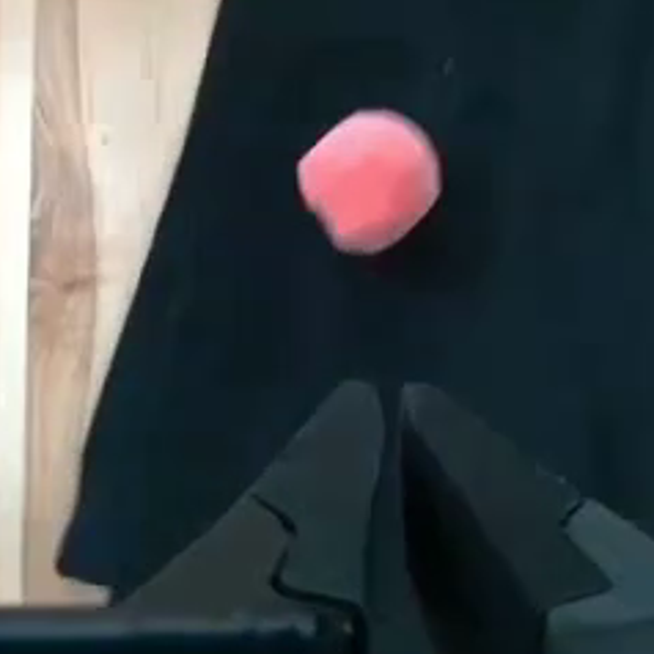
Q1. Please check if the pink ball's width goes beyond 3.1 in. True or false?
A1. False

